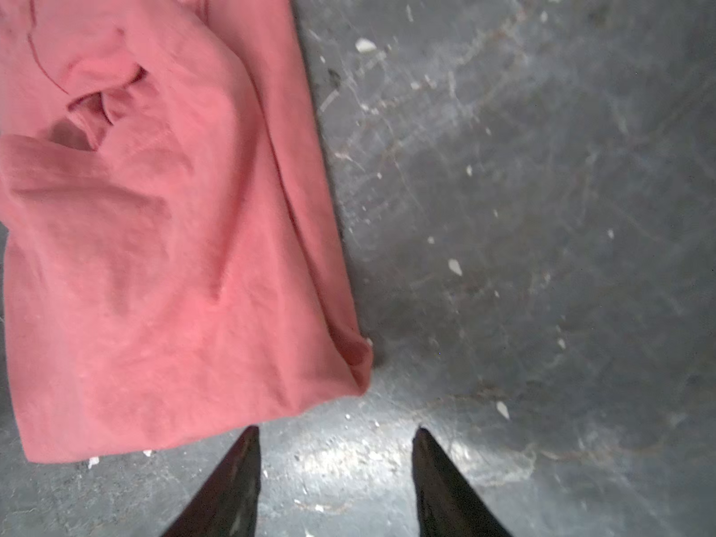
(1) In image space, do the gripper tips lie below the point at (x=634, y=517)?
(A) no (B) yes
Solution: (A) no
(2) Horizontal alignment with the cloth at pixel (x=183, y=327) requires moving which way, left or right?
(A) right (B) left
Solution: (B) left
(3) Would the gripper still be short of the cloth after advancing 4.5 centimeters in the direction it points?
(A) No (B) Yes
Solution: (B) Yes
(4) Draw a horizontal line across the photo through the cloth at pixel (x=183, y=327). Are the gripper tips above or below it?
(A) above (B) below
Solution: (B) below
